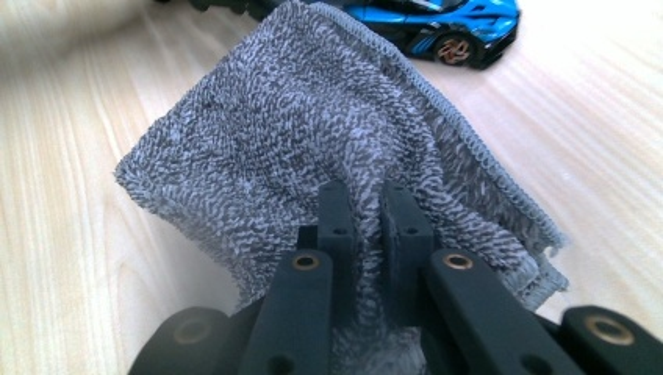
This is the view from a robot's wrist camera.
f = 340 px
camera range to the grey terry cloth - 118 millimetres.
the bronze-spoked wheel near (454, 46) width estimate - 22 millimetres.
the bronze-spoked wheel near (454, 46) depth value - 192 millimetres.
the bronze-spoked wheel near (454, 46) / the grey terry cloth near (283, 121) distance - 128 millimetres.
